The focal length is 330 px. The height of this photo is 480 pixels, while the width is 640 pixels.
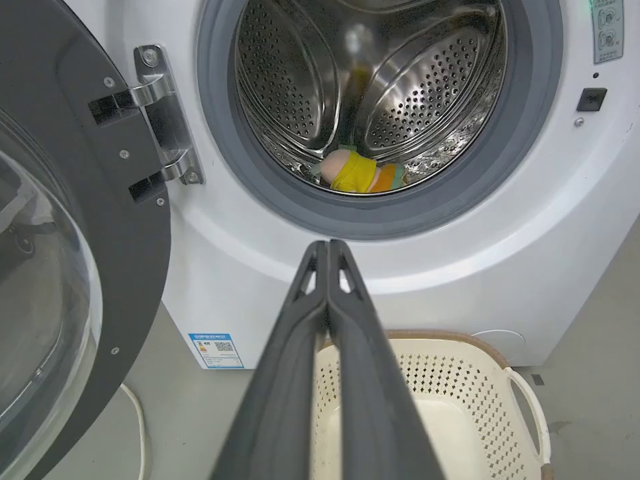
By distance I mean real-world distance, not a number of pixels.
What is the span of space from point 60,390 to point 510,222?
0.462 metres

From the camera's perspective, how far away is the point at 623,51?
268 millimetres

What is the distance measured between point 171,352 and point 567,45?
780 mm

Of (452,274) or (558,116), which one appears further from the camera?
(452,274)

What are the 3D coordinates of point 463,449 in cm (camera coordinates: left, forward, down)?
(-22.0, 50.3, 32.6)

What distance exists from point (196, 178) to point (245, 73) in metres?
0.139

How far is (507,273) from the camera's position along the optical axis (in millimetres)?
422

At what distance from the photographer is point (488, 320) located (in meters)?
0.484

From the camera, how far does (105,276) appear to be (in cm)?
30.2

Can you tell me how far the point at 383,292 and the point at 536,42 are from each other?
0.327 metres

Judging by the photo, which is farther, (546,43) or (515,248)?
(515,248)

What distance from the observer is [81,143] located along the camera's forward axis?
0.840ft

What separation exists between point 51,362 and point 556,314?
0.608 m

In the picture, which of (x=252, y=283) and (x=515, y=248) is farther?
(x=252, y=283)

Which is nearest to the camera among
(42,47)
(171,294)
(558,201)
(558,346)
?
(42,47)

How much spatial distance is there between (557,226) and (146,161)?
0.446m

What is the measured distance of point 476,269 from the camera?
422 millimetres

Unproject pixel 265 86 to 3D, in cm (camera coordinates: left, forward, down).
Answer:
(7.8, 45.1, -21.2)

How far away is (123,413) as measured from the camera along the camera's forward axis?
0.603m

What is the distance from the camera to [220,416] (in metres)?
0.585

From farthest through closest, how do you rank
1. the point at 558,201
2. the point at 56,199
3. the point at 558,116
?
1. the point at 558,201
2. the point at 558,116
3. the point at 56,199

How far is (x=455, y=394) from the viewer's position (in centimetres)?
54.2

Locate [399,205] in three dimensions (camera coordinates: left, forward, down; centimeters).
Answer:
(-10.3, 43.4, -4.6)
